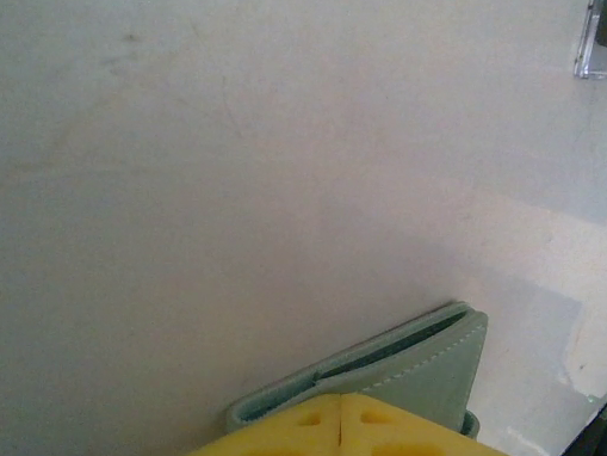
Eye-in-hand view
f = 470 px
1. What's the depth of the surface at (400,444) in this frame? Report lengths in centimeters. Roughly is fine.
Approximately 7 centimeters.
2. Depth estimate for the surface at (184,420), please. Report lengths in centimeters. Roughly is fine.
Close to 8 centimeters.
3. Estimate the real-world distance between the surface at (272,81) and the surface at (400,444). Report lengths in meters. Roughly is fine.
~0.06 meters
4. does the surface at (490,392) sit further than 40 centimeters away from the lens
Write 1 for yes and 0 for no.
0
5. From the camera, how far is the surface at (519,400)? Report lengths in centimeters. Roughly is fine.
Around 20 centimeters.
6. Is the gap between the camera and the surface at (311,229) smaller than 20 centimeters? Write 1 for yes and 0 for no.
1
